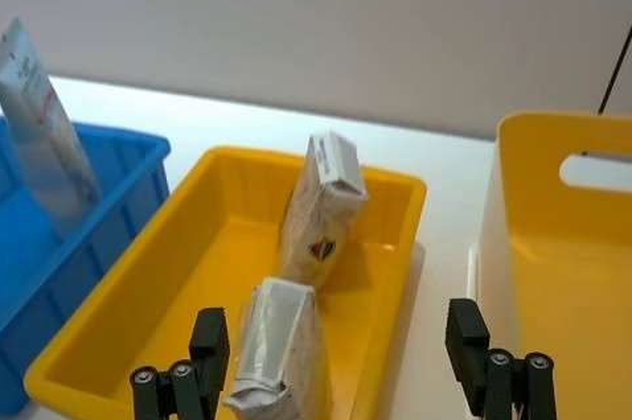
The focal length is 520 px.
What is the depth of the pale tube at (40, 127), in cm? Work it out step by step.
Actual size ≈ 4.0 cm
Edges: (14, 141), (66, 115)
Size in pixels = √((66 - 14)² + (141 - 115)²) = 58 px
Distance from the camera = focal length × actual size / size in pixels = 520 × 4.0 / 58 = 35.9 cm
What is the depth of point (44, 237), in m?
0.451
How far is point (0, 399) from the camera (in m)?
0.315
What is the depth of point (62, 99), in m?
0.629
